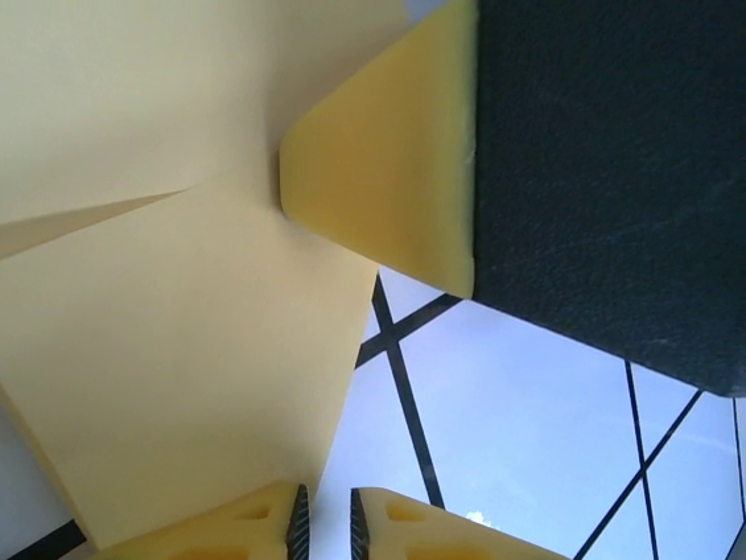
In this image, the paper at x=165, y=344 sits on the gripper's left.
